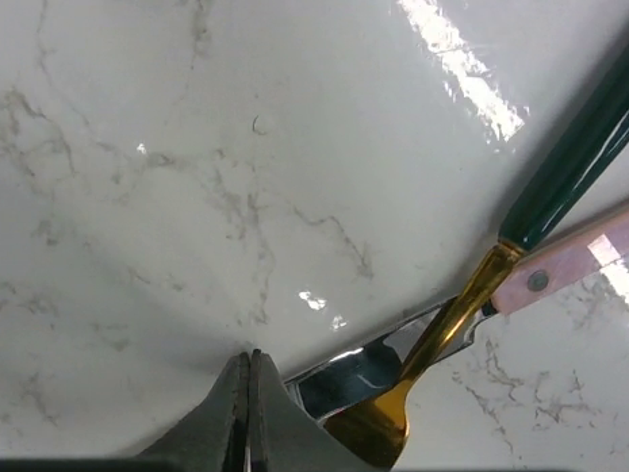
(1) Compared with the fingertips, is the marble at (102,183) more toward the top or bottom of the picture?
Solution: top
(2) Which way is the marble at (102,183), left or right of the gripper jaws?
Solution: left
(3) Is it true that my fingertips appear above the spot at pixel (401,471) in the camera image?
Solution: yep
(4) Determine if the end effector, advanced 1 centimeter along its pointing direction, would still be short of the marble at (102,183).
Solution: yep
